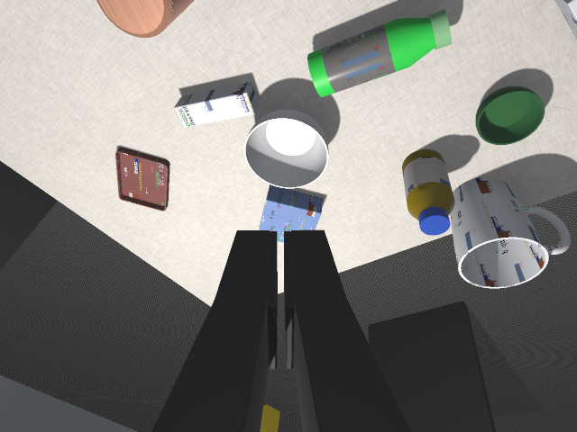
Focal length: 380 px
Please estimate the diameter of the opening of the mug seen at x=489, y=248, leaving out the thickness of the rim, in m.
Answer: Approximately 0.08 meters.
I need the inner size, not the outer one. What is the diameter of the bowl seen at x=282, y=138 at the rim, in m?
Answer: Approximately 0.09 meters.
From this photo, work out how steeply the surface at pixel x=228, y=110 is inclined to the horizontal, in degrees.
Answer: Approximately 0 degrees.
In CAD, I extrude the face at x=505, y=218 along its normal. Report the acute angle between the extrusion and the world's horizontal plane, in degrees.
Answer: Approximately 3 degrees.
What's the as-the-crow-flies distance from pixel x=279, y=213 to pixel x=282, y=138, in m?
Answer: Approximately 0.11 meters.
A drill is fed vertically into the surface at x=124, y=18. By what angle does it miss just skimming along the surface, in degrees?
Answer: Approximately 90 degrees.
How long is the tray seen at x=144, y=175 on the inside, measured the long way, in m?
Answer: Approximately 0.09 meters.
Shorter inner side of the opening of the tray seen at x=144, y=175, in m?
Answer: Approximately 0.07 meters.
